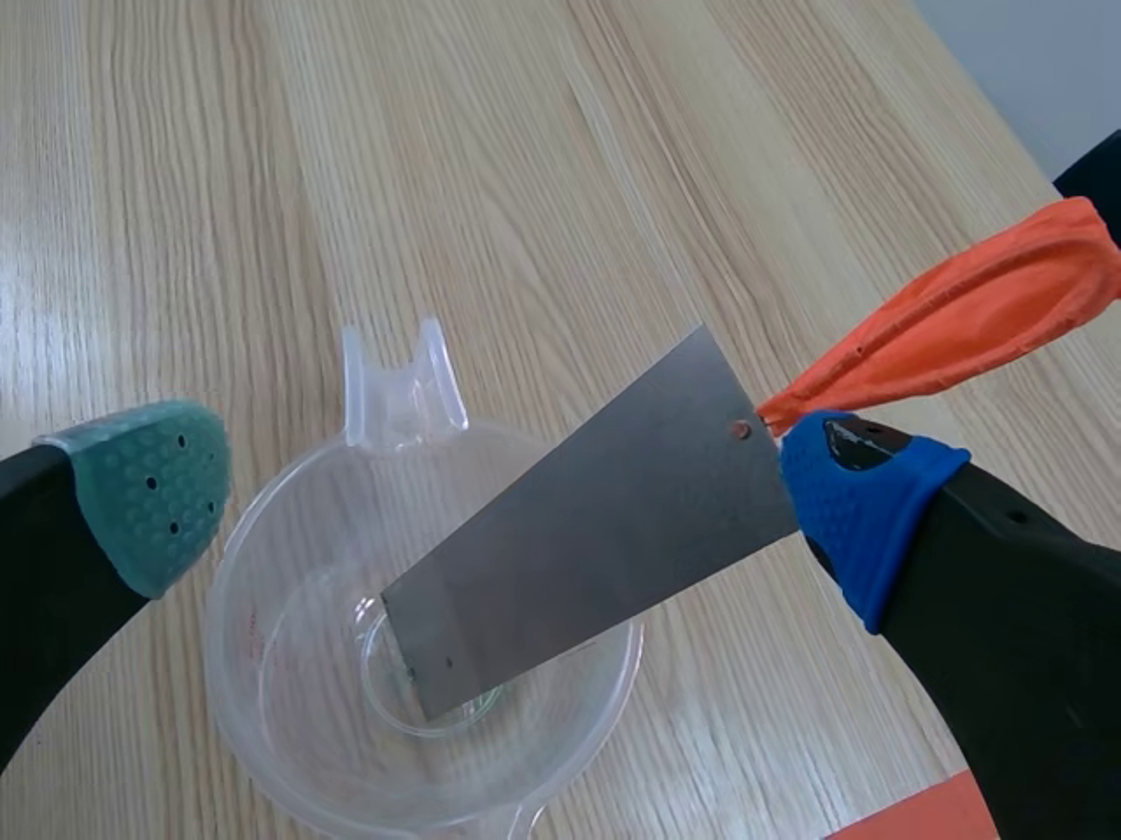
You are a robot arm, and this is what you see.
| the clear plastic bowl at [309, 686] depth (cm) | 22 |
